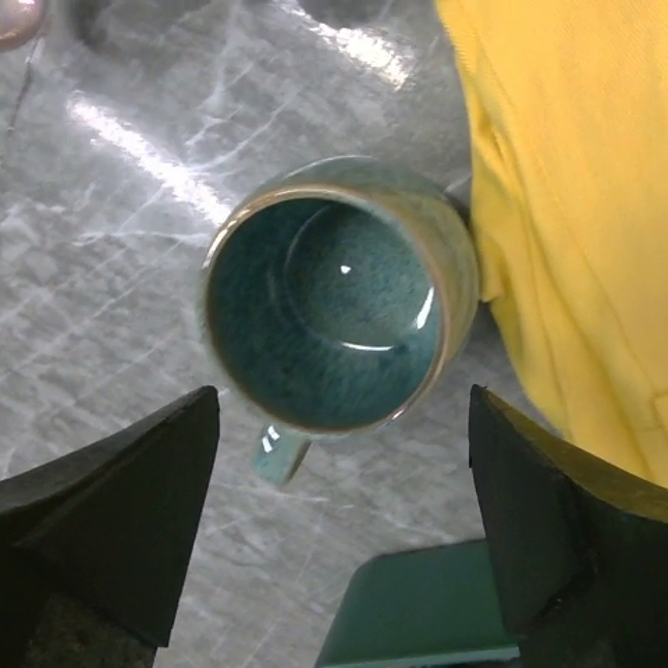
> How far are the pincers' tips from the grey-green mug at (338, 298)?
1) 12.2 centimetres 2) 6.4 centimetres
1)
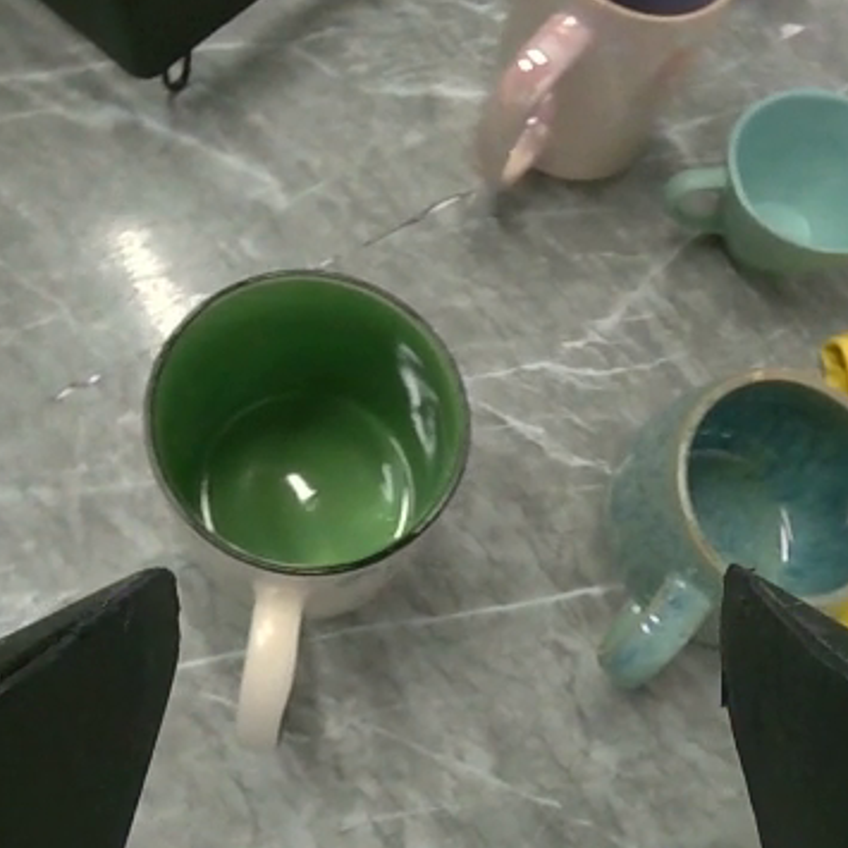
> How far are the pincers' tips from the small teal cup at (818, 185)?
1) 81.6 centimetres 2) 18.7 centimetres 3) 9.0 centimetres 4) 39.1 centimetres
4)
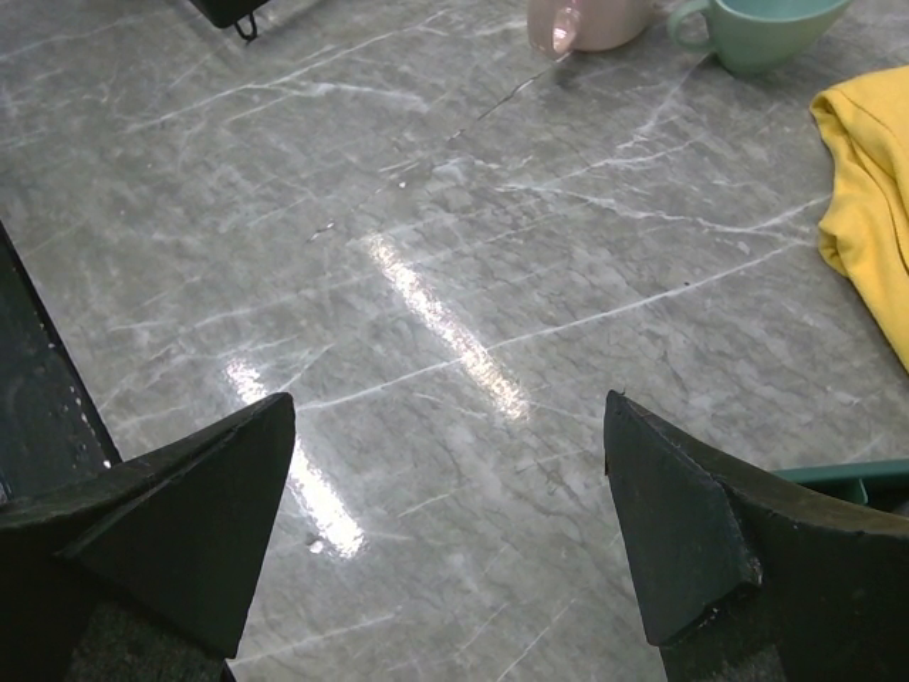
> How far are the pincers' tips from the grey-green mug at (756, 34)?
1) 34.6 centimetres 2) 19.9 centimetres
1)
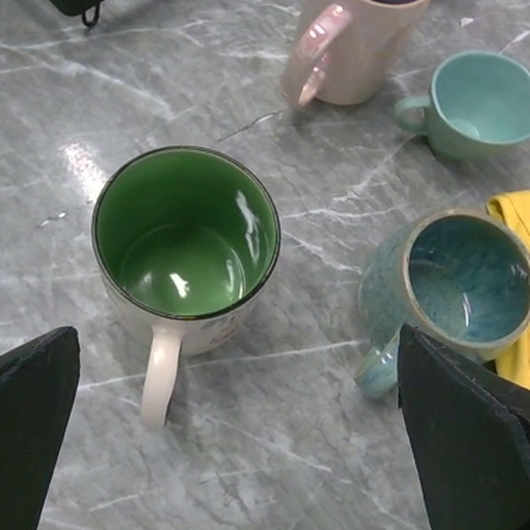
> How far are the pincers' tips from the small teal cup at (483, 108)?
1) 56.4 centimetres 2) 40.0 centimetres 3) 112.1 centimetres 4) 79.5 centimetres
2)
